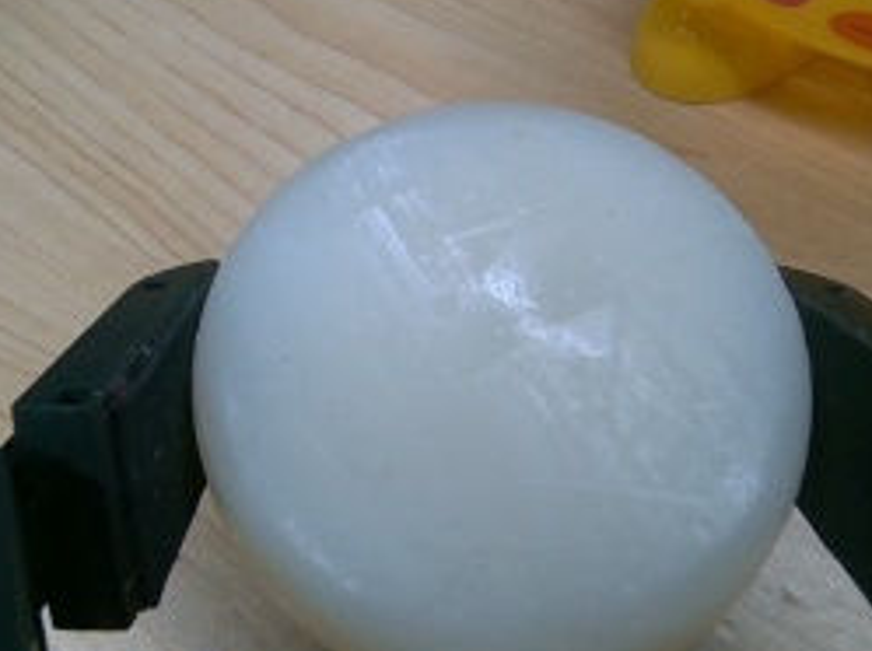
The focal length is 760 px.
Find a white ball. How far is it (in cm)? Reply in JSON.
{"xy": [506, 397], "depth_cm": 7.0}
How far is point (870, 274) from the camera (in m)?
0.14
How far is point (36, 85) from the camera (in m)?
0.18
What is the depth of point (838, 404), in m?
0.08
